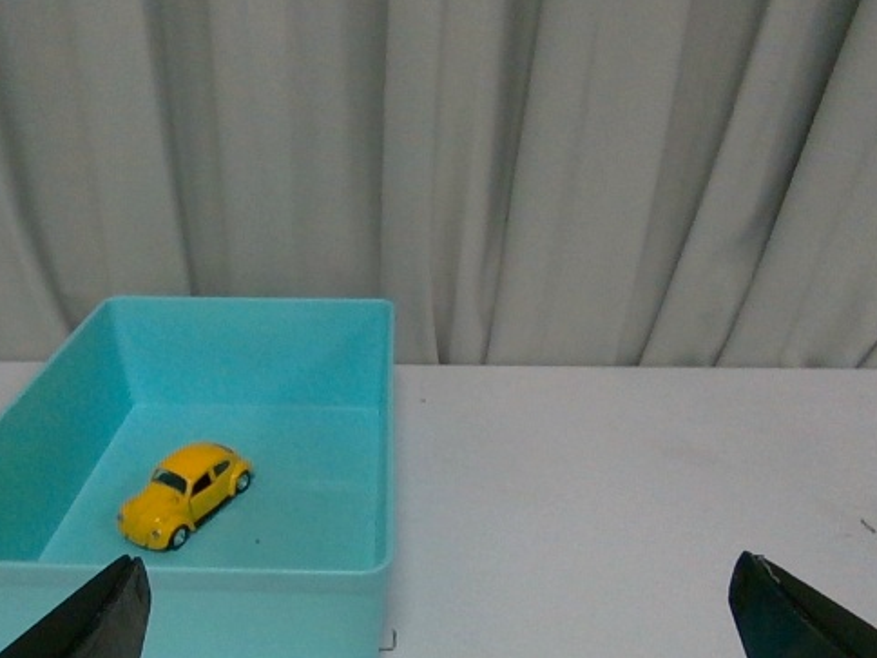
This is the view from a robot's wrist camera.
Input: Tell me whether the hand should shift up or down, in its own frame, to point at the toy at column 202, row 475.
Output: Down.
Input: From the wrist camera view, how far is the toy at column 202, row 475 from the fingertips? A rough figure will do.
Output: About 38cm.
